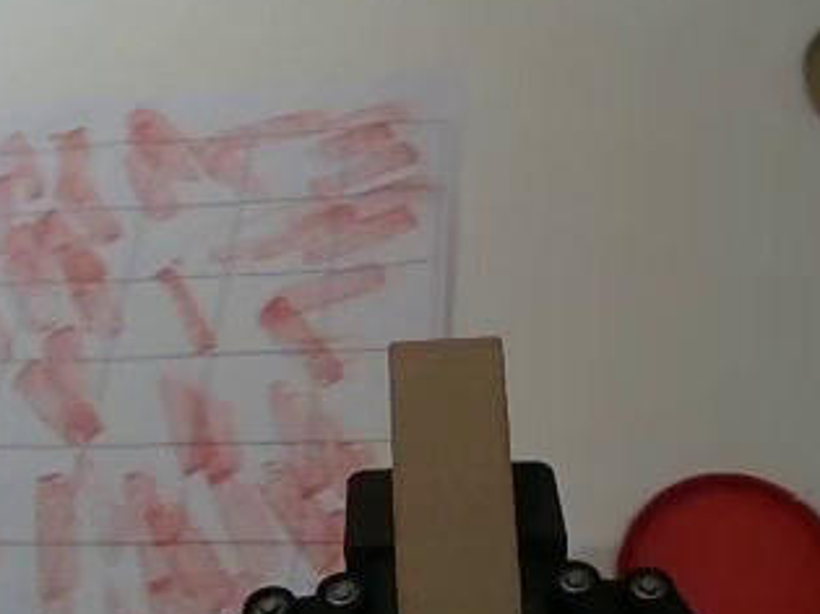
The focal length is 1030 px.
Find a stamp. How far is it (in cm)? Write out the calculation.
Location: (454, 493)
Endpoints: (393, 498), (513, 490)
Span in pixels = √((513 − 393)² + (498 − 490)²) = 120 px
Actual span ≈ 1.8 cm
Distance = focal length × actual span ÷ span in pixels = 1030 × 1.8 ÷ 120 = 15.4 cm
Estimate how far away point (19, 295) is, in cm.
38.1
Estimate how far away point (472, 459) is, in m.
0.16
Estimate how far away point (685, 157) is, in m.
0.37
